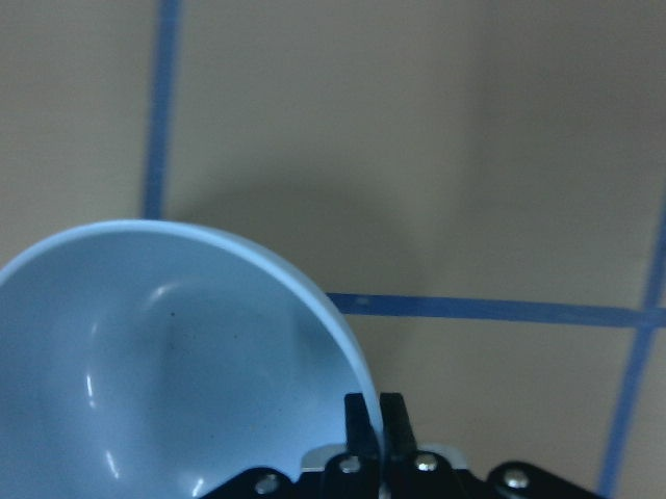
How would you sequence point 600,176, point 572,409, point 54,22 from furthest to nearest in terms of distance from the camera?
point 572,409
point 600,176
point 54,22

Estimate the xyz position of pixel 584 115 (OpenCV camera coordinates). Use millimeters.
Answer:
(104, -57, 208)

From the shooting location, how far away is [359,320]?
22.7 centimetres

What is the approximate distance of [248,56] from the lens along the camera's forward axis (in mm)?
199

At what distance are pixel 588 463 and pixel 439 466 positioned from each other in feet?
0.596

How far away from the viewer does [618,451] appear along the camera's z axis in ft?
0.817

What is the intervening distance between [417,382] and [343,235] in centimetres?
8.1

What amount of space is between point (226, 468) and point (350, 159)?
0.457 feet

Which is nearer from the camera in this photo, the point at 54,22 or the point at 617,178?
the point at 54,22

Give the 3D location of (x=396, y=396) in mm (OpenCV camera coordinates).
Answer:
(17, 45, 149)

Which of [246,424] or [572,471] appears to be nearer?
[246,424]

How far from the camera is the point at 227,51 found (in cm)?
19.8

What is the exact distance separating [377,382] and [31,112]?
19.2cm

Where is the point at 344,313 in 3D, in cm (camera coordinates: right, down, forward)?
(0.2, 3.0, 22.6)

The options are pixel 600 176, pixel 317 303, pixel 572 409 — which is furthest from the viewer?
pixel 572 409

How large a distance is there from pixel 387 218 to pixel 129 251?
0.106m

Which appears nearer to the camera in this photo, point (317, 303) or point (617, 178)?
point (317, 303)

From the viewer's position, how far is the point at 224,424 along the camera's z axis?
203 millimetres

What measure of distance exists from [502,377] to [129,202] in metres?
0.191

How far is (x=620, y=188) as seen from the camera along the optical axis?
216 mm

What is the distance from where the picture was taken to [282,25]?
19.6 cm

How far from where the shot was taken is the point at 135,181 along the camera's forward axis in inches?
8.25

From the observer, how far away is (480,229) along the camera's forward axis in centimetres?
21.8
